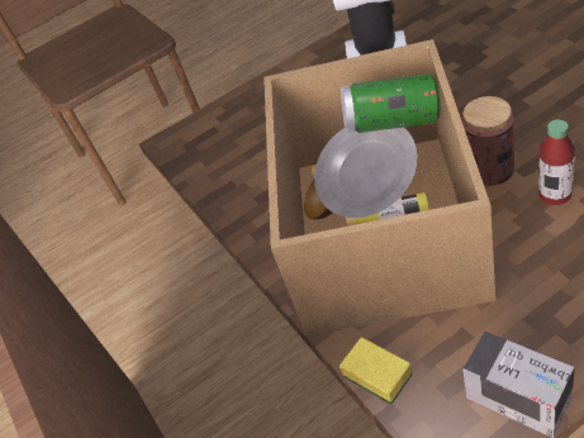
Prompt: how far away is the sponge located at (376, 370) from the plate located at (365, 171)
Response: 1 foot.

Prompt: I'm trying to figure out if the plate located at (365, 171) or the sponge located at (376, 370) is closer to the camera. Which?
Response: The sponge.

Prompt: Guess how far the jar located at (490, 138) is from the lens.
Response: 4 feet.

